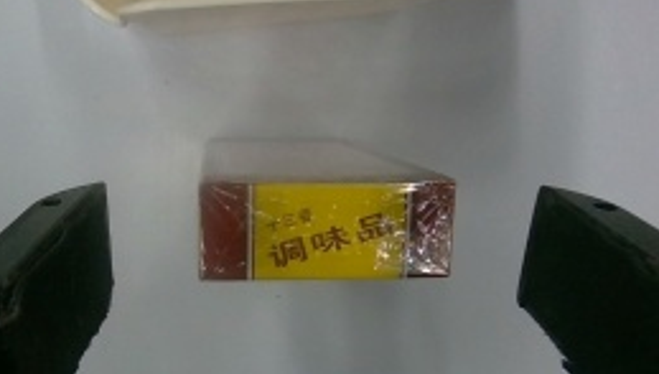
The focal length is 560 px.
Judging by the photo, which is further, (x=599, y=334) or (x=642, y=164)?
(x=642, y=164)

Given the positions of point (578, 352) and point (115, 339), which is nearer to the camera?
point (578, 352)

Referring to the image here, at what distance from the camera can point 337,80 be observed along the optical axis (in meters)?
0.25

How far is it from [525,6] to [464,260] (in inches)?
4.68

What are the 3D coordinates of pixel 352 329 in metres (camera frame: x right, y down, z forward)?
(0.010, 0.067, 0.265)

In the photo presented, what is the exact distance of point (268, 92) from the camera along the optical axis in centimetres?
24.1

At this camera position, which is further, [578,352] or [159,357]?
[159,357]

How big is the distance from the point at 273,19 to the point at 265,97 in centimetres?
3.3

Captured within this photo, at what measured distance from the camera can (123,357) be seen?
243 millimetres

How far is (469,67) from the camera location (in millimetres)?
258

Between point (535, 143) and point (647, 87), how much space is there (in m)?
0.06

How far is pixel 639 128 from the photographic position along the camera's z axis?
280 mm

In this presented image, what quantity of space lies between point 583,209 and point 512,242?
0.19 metres

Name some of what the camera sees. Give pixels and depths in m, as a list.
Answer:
- small yellow-and-maroon box (326, 227): 0.126 m

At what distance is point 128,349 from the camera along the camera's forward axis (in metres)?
0.24

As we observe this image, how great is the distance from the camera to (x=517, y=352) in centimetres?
28.4

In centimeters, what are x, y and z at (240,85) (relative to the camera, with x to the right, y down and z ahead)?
(-3.9, -4.4, 23.8)

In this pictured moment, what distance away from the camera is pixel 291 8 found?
169mm
